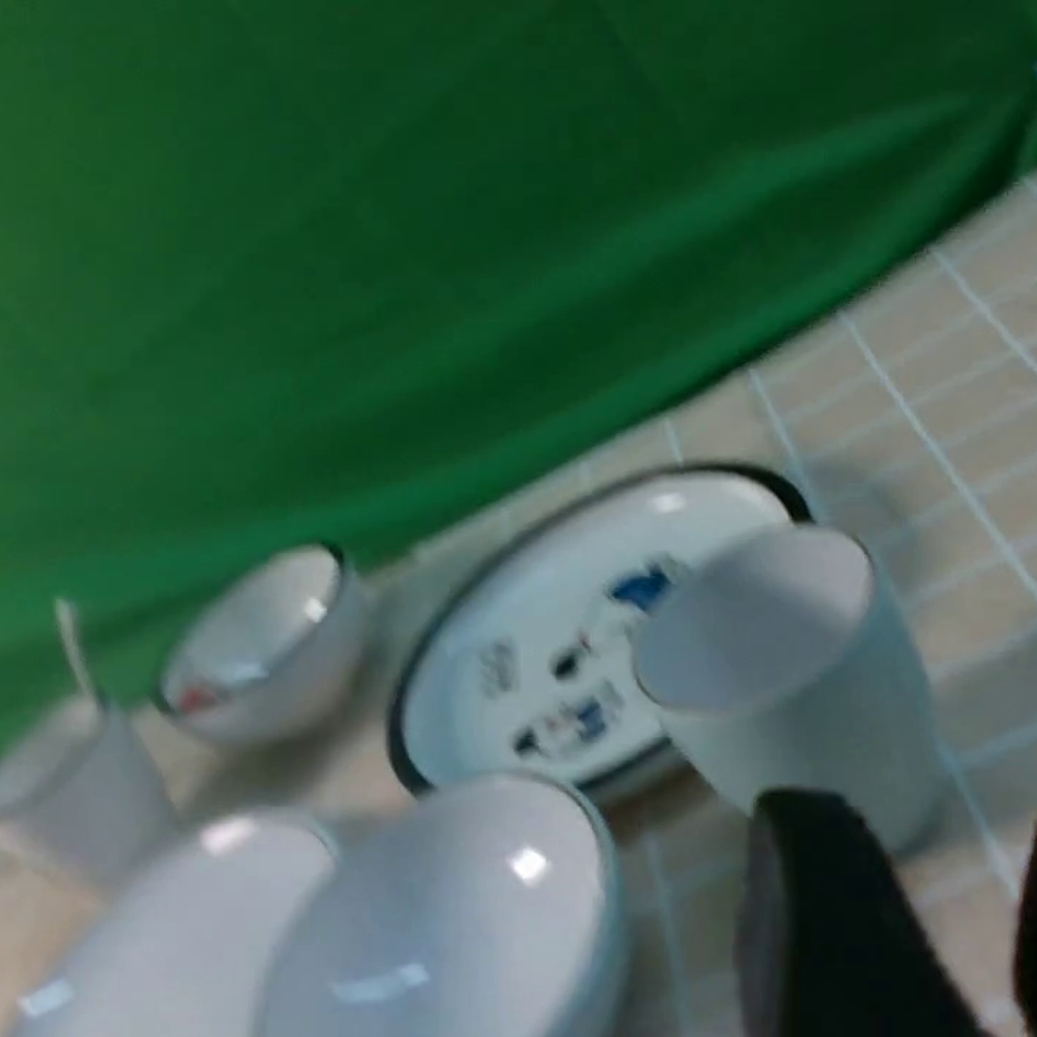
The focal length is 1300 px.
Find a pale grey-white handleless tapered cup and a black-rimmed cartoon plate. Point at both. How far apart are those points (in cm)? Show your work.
Pale grey-white handleless tapered cup: pixel (824, 729), depth ≈ 34.1 cm
Black-rimmed cartoon plate: pixel (517, 700), depth ≈ 53.5 cm
Offset in the image plane ≈ 7.3 cm
Depth offset = 53.5 − 34.1 = 19.4 cm
Straight-line distance = √(offset in the image plane² + depth offset²) = √(7.3² + 19.4²) = 20.7 cm
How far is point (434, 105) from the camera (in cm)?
60.3
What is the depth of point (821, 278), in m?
0.636
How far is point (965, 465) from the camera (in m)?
0.496
